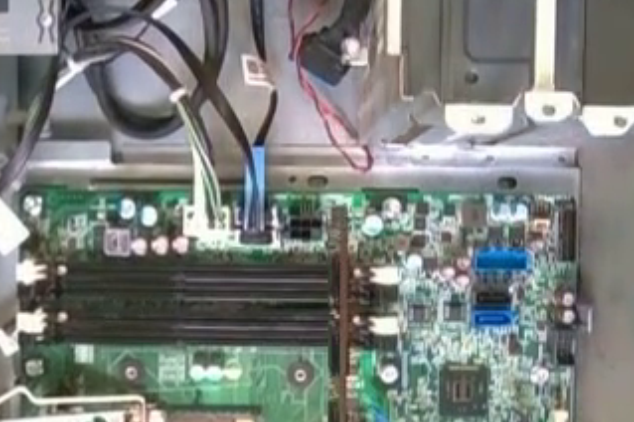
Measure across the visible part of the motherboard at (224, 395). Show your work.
Physical size ≈ 23.8 cm
Edge pixels: (34, 395), (575, 395)
Size in pixels = 575 - 34 = 541 px
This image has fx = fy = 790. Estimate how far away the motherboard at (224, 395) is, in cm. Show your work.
Depth = focal length × physical size / size in pixels = 790 × 23.8 / 541 = 34.8 cm
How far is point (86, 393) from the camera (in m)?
0.348
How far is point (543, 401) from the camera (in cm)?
34.6
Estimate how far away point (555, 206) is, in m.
0.339
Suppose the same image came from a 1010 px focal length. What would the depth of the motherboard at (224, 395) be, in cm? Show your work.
Depth = focal length × physical size / size in pixels = 1010 × 23.8 / 541 = 44.4 cm
